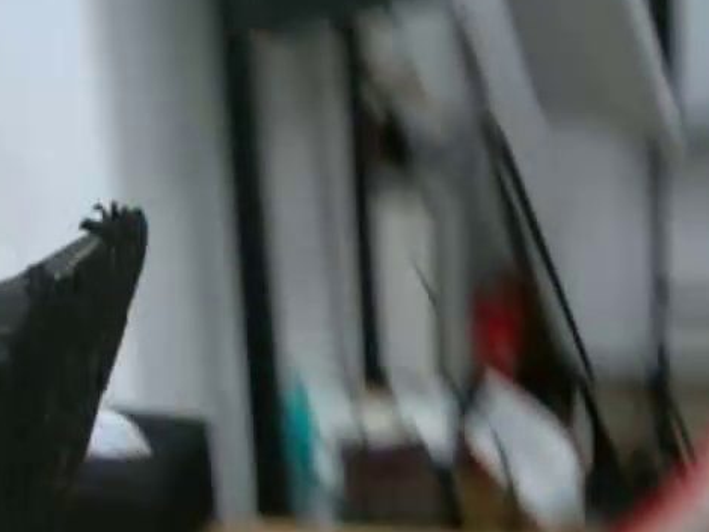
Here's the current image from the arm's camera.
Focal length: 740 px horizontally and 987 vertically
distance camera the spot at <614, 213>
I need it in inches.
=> 114.4 inches
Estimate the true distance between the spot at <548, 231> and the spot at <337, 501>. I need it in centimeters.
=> 207.5 centimeters
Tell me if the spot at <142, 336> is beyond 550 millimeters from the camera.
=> Yes
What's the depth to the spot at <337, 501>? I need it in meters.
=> 1.140 meters
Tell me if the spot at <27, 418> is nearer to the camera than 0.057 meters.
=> No
